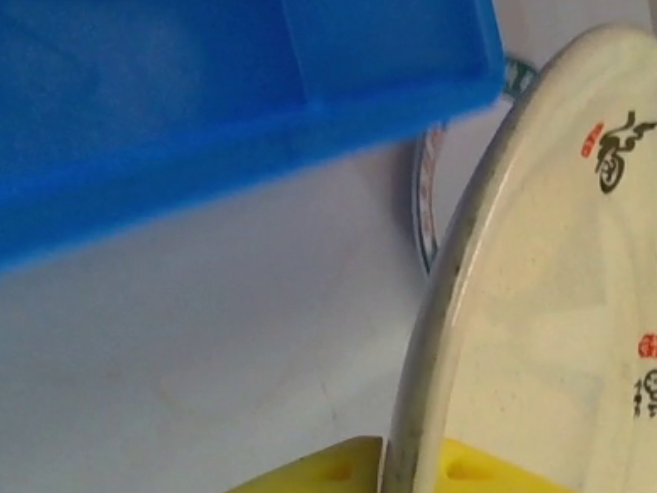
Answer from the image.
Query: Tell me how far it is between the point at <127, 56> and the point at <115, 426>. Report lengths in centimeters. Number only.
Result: 12.9
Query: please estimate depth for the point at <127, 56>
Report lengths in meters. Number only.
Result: 0.239
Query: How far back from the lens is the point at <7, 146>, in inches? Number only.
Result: 8.4
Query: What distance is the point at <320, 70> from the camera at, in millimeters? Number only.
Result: 278
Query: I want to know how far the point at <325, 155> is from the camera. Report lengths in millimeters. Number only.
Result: 178
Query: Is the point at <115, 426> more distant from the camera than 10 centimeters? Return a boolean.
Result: true
